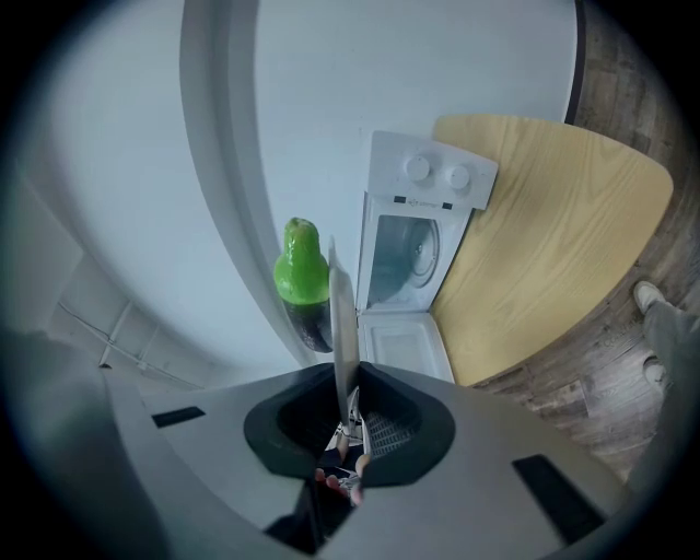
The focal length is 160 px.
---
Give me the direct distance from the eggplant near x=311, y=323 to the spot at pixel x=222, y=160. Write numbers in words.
seventy-five centimetres

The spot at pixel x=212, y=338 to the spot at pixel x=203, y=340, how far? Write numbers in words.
twenty-two centimetres

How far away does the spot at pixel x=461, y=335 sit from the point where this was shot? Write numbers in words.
thirty-six centimetres

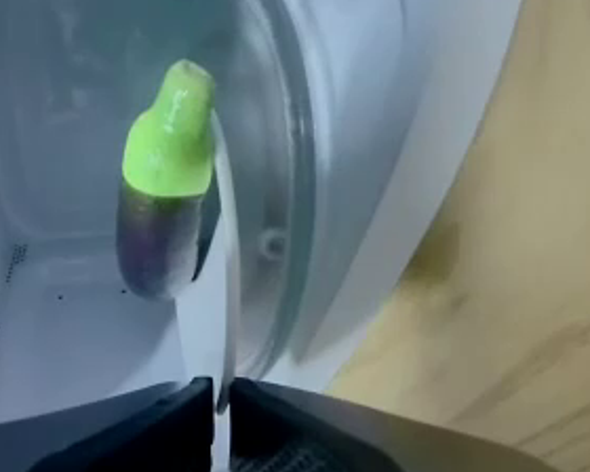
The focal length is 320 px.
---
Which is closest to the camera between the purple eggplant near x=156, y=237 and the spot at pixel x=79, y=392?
the purple eggplant near x=156, y=237

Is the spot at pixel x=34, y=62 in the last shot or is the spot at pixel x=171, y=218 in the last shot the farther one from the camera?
the spot at pixel x=34, y=62 in the last shot

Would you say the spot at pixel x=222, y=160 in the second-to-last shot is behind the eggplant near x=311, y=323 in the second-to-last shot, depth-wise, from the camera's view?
yes

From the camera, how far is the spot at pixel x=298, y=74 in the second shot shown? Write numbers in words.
nine centimetres

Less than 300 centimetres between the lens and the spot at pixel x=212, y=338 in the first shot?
yes

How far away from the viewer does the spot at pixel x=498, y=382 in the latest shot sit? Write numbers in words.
ten centimetres

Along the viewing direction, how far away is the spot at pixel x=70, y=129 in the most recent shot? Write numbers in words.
twenty-two centimetres

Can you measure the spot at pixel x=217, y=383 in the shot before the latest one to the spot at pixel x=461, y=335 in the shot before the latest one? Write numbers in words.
three hundred ten centimetres

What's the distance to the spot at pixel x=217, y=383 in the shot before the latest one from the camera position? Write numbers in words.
one hundred eighty-three centimetres

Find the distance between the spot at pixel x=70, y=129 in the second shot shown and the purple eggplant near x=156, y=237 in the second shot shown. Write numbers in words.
twenty-one centimetres

